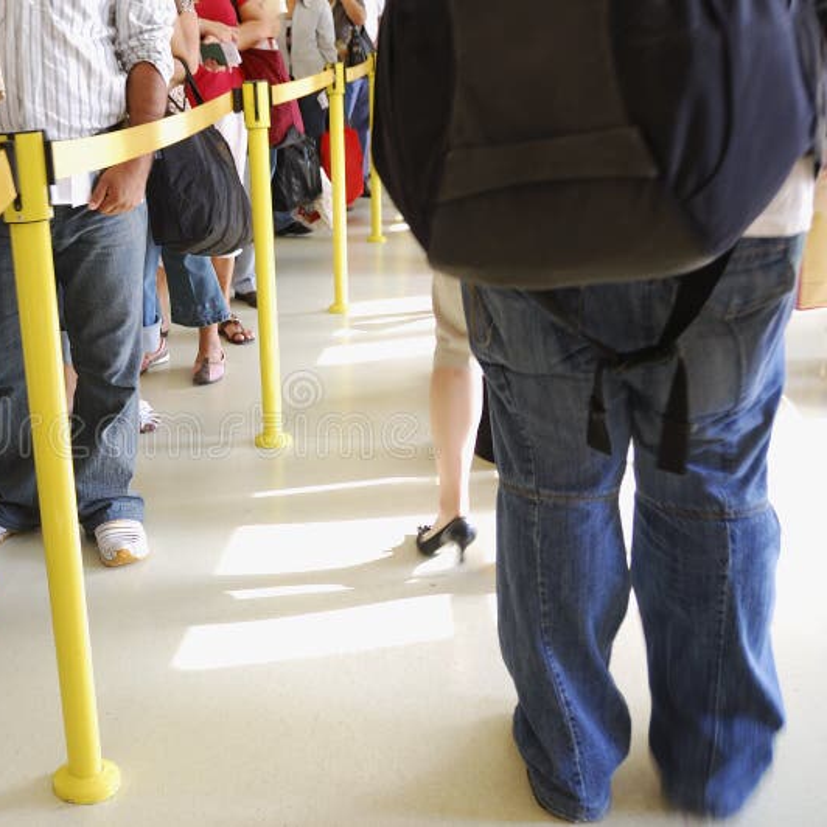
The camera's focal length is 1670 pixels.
Prompt: Need to know how long the yellow retractable belt barrier at (56, 473) is before moving on.
(A) 104 centimetres (B) 191 centimetres
Response: A

